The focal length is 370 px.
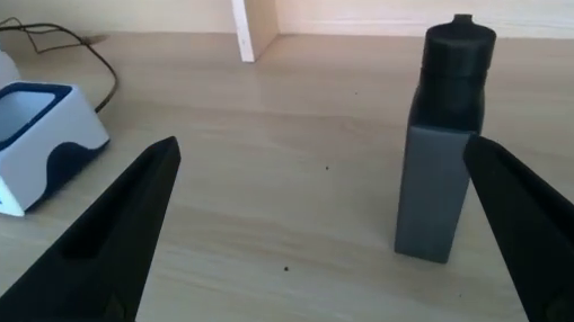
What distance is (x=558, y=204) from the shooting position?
84 mm

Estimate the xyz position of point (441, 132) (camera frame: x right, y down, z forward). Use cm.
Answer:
(7.1, -1.3, 16.6)

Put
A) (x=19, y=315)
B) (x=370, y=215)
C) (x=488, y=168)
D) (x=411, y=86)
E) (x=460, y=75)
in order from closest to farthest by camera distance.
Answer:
1. (x=19, y=315)
2. (x=488, y=168)
3. (x=460, y=75)
4. (x=370, y=215)
5. (x=411, y=86)

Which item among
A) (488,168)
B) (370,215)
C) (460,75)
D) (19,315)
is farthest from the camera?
(370,215)

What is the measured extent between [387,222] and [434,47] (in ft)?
0.440

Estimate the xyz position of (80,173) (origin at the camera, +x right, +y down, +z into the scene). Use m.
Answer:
(-0.191, 0.012, 0.343)

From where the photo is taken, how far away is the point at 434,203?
194mm

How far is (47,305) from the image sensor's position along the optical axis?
6.4cm

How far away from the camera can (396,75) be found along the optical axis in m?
0.403

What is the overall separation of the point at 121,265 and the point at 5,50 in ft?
2.519

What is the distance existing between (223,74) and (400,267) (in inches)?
12.99

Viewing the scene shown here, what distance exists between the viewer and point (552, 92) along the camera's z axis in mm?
343

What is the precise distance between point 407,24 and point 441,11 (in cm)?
4.2

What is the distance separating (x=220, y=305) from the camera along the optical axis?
0.221 m

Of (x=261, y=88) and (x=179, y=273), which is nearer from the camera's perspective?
(x=179, y=273)

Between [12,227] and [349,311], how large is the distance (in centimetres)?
27.2

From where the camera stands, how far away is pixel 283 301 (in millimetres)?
218

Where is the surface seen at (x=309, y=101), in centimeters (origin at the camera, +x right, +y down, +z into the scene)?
(2.4, -6.2, 38.5)

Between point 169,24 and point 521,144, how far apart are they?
0.533m

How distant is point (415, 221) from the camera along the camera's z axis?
0.208m

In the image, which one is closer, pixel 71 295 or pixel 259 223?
pixel 71 295

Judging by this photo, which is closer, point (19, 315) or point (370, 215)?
point (19, 315)

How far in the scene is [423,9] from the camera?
0.447 meters
